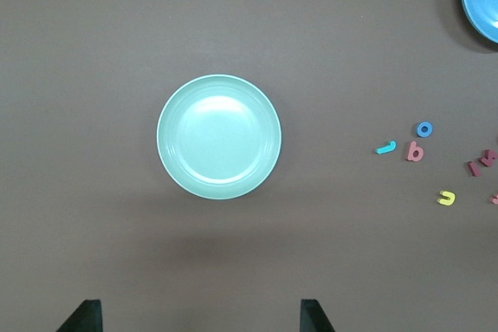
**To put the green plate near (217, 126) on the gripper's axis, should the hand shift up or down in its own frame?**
Up.

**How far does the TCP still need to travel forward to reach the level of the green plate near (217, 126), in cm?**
39.6 cm.

